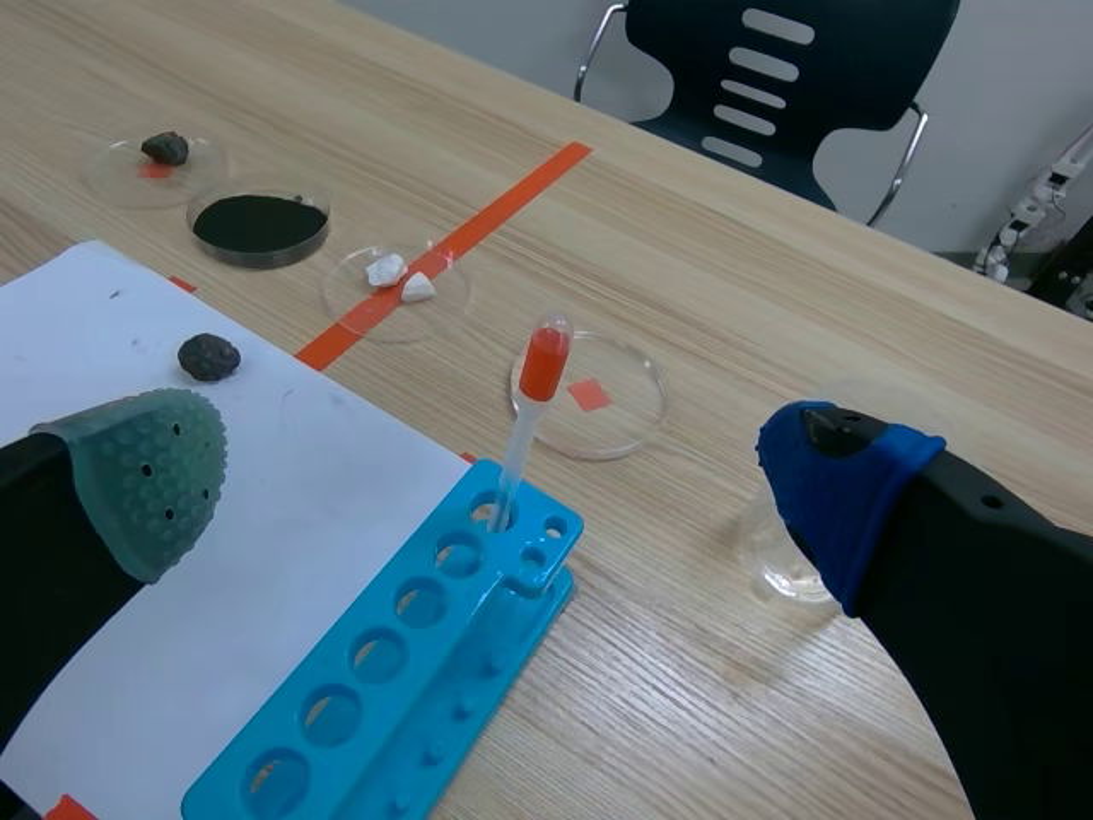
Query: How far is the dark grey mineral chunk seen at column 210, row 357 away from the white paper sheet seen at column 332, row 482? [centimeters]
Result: 9.9
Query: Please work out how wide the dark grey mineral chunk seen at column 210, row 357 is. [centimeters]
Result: 2.8
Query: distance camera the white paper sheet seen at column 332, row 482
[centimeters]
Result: 33.5
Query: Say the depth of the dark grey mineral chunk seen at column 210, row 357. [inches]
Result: 14.0
